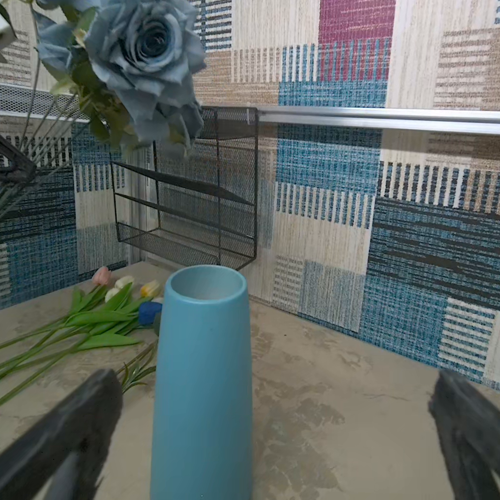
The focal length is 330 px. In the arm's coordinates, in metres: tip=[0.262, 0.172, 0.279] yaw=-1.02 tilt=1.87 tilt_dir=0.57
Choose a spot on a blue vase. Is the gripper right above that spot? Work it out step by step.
Blue vase: pixel (201, 424)
Spot straight below the gripper: below the image
Offset right in the image ≈ -0.049 m
Offset up in the image ≈ 0.152 m
Image right, in the arm's axes = (cos(yaw), sin(yaw)) = (cos(-1.02), sin(-1.02)) = (0.523, -0.852)
Image up, in the arm's axes = (-sin(yaw), cos(yaw)) = (0.852, 0.523)
Move = offset right × image right + offset up × image up = -0.049 × (0.523, -0.852) + 0.152 × (0.852, 0.523) = (0.104, 0.121) m
New position = tip + move = (0.262, 0.172) + (0.104, 0.121) = (0.366, 0.293) m
Length of the move = √(0.104² + 0.121²) = 0.160 m
Lined up (within 0.02 m)? 0.160 ≥ 0.02, so no
